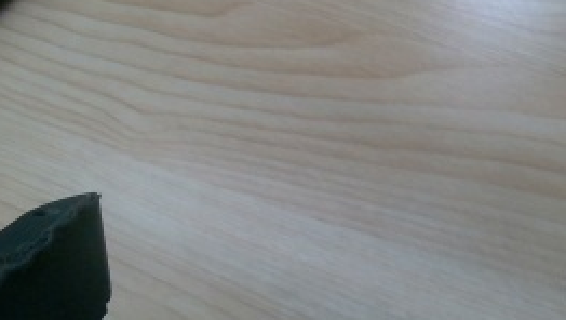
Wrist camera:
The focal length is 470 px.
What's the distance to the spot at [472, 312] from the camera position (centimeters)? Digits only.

13

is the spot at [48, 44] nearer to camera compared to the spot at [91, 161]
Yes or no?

no

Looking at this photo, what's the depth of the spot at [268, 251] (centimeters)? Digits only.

15

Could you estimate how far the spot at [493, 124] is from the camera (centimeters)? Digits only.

17

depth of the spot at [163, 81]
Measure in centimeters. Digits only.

19

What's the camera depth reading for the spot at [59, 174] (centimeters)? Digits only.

17

